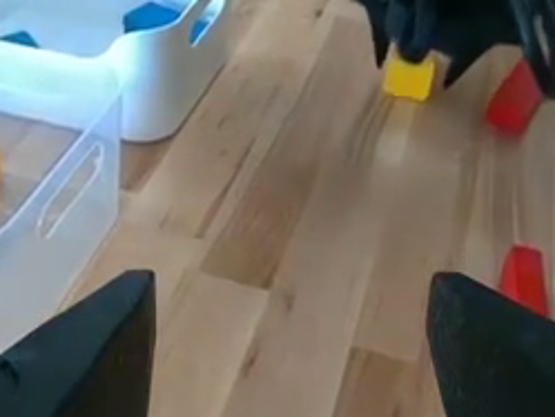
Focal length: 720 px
Distance of pixel (21, 141) from the lens?
=> 42.9 cm
Would you say pixel (553, 253) is behind pixel (317, 72), depth-wise, from the camera's view? (yes/no)
=> No
Tell me the distance from the viewpoint to pixel (5, 311).
=> 29.8 cm
How much further away from here is pixel (333, 255) than pixel (65, 233)?
=> 5.2 cm
How far away from the viewer does pixel (94, 81) sit?
=> 40.4 cm
How far apart, point to point, are pixel (21, 141) and pixel (65, 233)?
=> 13.2 cm
